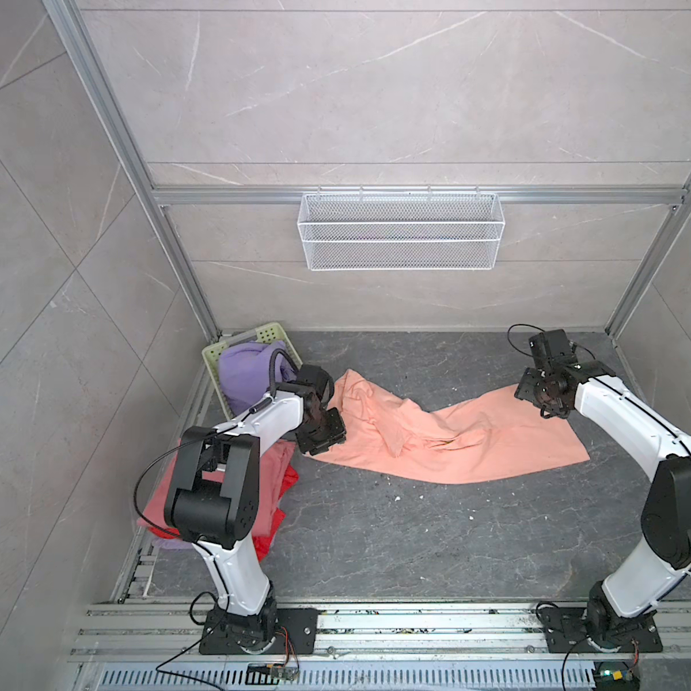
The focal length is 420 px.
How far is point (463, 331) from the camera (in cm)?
123.0
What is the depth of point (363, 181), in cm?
92.5
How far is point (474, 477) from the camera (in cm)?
93.9
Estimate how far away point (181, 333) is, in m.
1.094
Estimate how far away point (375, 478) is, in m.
0.941
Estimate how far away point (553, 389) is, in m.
0.671
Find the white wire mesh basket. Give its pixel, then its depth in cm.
(340, 236), 95.3 cm
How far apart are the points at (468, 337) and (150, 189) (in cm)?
86.1
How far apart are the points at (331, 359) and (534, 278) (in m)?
0.590
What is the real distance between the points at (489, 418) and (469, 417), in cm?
4.9
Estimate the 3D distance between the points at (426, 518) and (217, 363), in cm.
65.4
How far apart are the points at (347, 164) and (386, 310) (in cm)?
42.0
